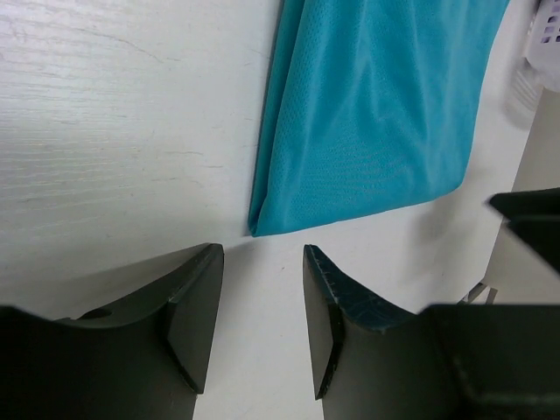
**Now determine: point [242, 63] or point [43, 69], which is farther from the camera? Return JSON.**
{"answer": "point [242, 63]"}

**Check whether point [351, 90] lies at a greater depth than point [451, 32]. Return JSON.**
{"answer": false}

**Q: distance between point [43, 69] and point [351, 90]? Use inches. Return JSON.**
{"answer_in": 5.1}

